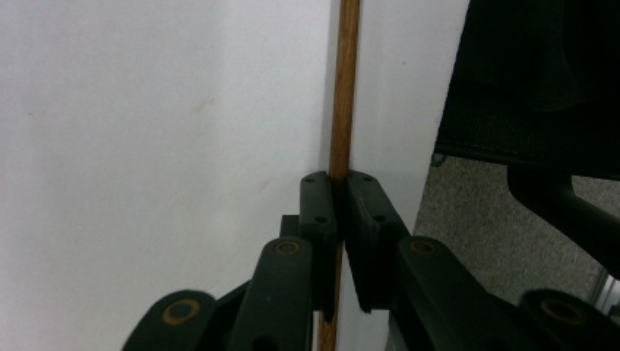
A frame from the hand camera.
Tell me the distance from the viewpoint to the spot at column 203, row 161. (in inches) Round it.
4 inches
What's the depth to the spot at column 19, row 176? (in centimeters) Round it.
11 centimeters
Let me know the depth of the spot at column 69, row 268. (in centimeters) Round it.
12 centimeters
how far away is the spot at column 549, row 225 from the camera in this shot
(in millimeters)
847 millimeters
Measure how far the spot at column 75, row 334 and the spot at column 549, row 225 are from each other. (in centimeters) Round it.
103 centimeters
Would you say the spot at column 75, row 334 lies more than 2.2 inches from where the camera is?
Yes
